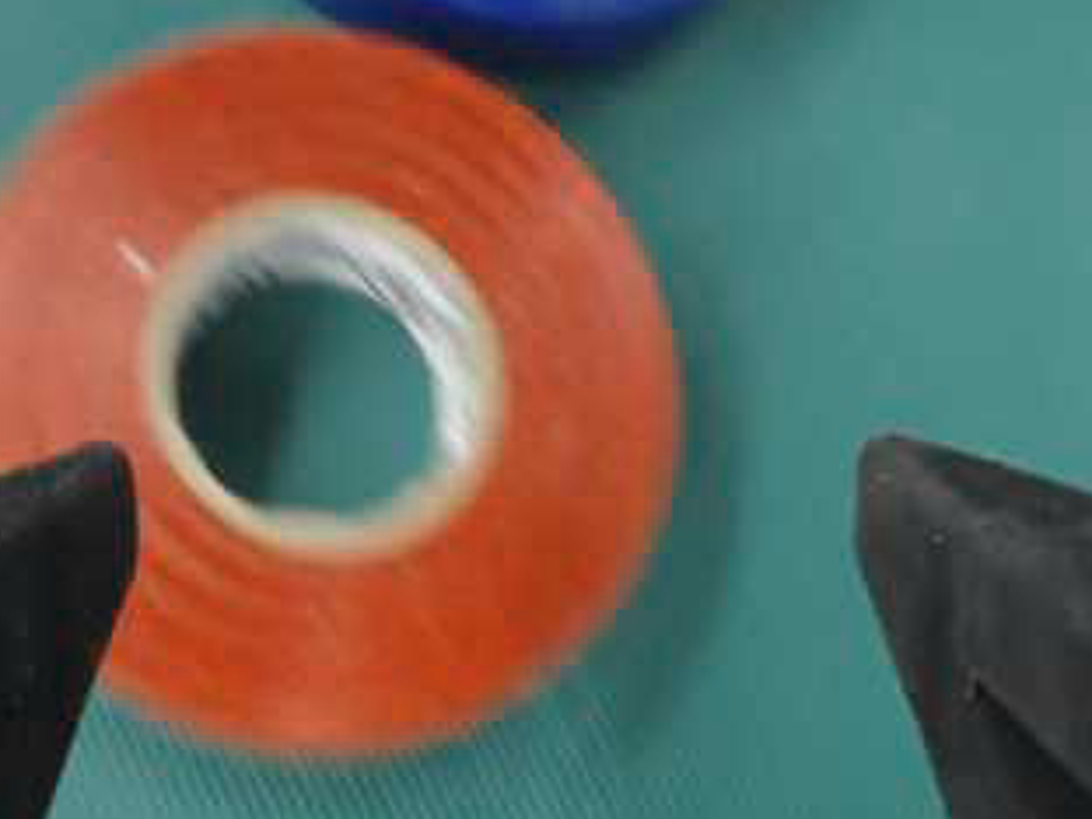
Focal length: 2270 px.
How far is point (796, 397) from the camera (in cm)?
26.0
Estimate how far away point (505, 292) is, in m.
0.24
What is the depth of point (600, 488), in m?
0.23
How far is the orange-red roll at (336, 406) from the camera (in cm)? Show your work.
Real size: about 7.6 cm
Endpoints: (121, 72), (523, 695)
Size in the image = sqrt((523 - 121)^2 + (695 - 72)^2) = 741 px
Distance = focal length * real size / size in the image = 2270 * 7.6 / 741 = 23.3 cm
